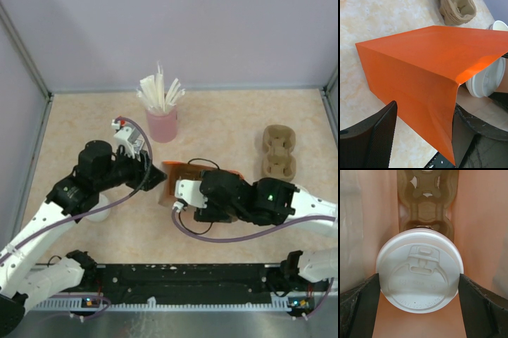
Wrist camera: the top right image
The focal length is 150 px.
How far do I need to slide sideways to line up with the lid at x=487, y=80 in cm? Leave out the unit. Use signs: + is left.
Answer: -10.7
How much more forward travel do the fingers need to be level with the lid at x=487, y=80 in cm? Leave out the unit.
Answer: 8.3
